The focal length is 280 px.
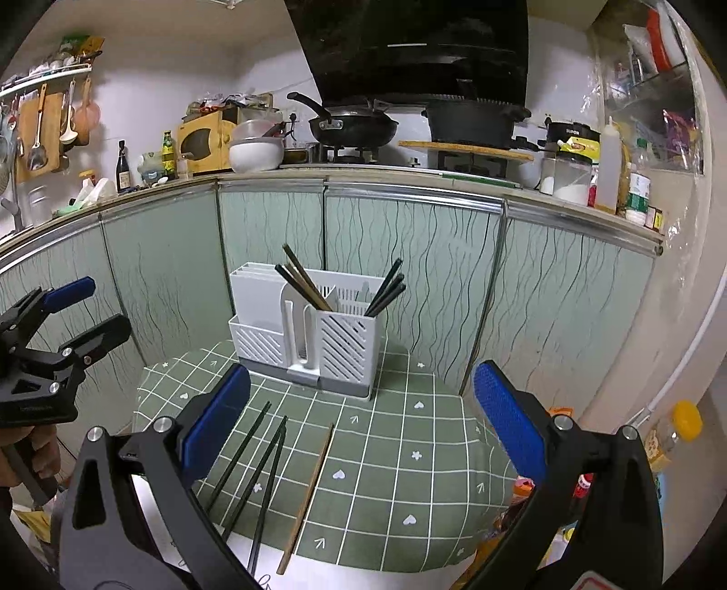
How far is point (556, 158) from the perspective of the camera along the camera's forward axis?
0.503 m

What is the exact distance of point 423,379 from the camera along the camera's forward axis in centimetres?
47.9

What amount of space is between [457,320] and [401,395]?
12.46 inches

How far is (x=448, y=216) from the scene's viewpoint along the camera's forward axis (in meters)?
0.596

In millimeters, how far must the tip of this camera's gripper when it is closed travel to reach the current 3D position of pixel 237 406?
61

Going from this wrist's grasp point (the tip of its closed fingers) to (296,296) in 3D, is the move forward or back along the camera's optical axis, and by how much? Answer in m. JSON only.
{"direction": "forward", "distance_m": 0.262}

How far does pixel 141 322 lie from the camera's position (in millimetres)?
679

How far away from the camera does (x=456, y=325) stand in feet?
2.261

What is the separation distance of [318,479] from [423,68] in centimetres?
124.4

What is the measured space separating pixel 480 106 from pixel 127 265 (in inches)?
44.28

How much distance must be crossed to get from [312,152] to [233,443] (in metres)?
1.125

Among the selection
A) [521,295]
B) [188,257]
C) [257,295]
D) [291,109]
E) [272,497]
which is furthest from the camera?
[291,109]

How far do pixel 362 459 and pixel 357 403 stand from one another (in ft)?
0.342

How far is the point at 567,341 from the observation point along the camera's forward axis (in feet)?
1.822

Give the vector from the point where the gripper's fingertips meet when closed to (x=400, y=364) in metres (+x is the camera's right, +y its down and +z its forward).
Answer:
(0.076, 0.104, 0.385)

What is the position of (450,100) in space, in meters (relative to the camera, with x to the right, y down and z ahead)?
(0.267, -0.566, 0.664)

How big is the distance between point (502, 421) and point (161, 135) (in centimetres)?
160.2

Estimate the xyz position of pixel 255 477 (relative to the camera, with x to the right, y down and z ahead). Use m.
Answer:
(-0.136, 0.244, 0.285)

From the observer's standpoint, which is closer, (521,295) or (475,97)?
(521,295)

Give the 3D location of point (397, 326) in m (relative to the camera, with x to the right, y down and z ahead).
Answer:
(0.104, 0.099, 0.768)

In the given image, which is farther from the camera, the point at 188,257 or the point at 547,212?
the point at 188,257

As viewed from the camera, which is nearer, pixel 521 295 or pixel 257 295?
pixel 257 295

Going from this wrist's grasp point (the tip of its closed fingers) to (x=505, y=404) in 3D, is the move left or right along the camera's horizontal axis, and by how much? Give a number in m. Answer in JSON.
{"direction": "right", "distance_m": 0.050}

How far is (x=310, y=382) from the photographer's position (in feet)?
1.388

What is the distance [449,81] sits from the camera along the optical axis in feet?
2.668

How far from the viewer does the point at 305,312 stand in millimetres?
376

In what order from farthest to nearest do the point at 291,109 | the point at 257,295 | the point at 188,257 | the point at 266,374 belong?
the point at 291,109
the point at 188,257
the point at 266,374
the point at 257,295
